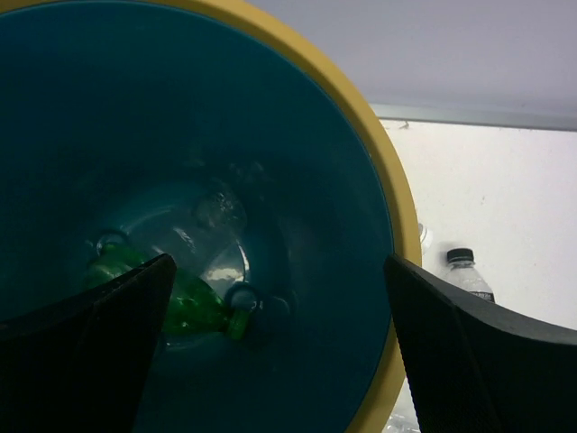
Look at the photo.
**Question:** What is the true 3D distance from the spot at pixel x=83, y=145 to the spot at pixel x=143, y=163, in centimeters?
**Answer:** 4.3cm

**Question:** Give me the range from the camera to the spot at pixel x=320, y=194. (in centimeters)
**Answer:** 20.9cm

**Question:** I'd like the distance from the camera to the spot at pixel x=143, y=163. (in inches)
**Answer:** 9.7in

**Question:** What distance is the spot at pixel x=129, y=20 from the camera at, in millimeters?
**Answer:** 159mm

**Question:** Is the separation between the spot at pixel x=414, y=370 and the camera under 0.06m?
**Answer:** no

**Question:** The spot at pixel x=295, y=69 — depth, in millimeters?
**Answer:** 169mm

